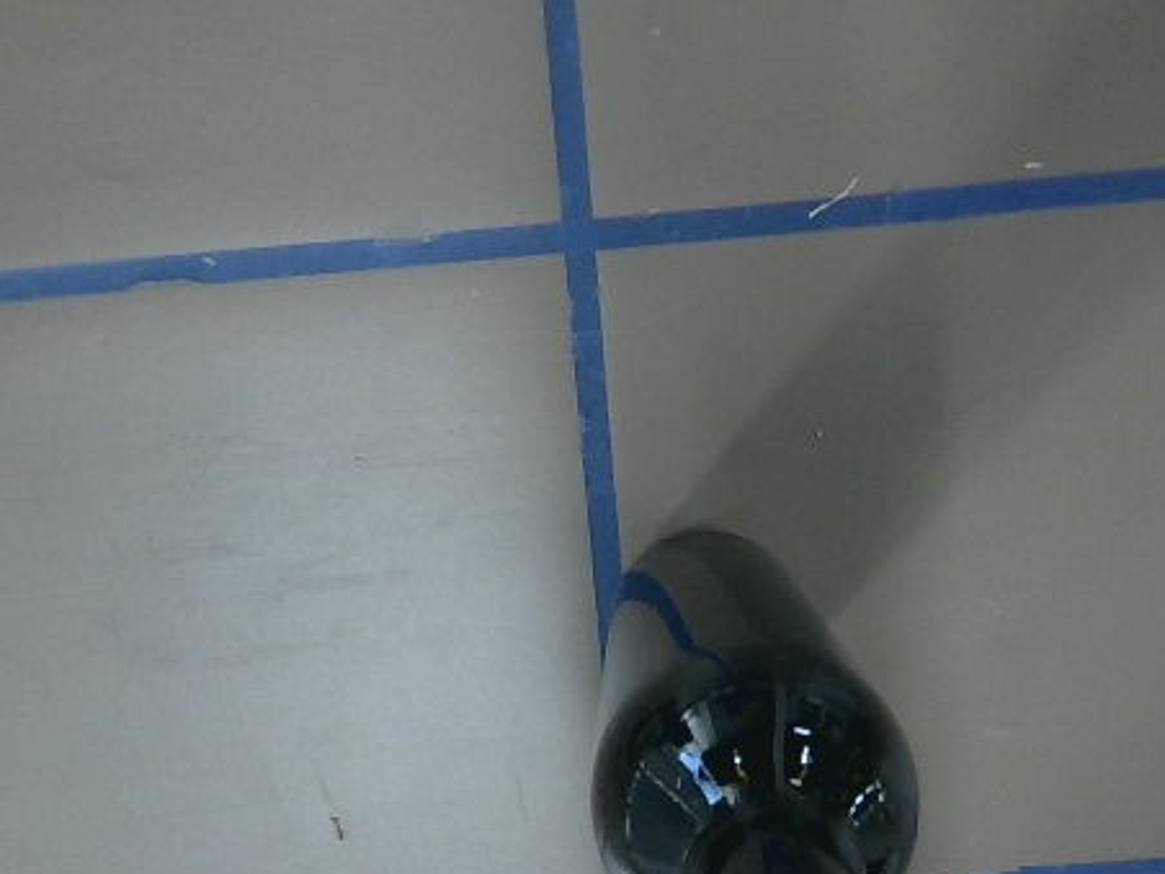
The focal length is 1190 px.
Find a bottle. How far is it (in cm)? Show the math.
Pixel: (753, 795)
Edge pixels: (603, 862), (910, 846)
Size in the image = √((910 - 603)² + (862 - 846)²) = 307 px
Actual size ≈ 6.5 cm
Distance from the camera = focal length × actual size / size in the image = 1190 × 6.5 / 307 = 25.2 cm
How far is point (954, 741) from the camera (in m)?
0.417
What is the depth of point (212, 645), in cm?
40.6
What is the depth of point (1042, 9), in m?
0.367
